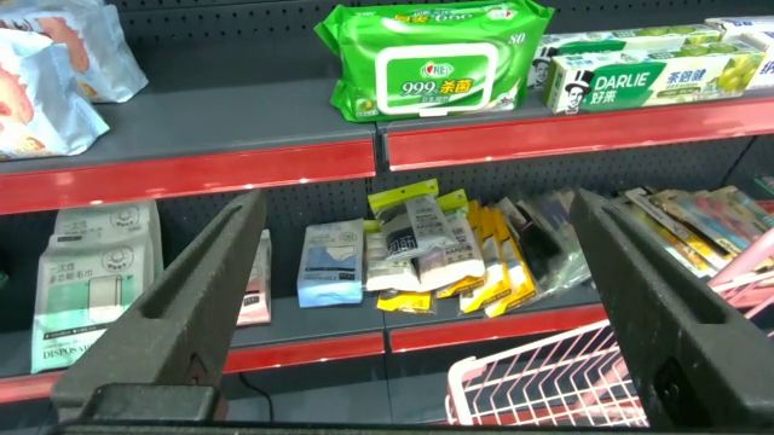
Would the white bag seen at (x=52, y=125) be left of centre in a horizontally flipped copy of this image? no
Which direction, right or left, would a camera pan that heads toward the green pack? right
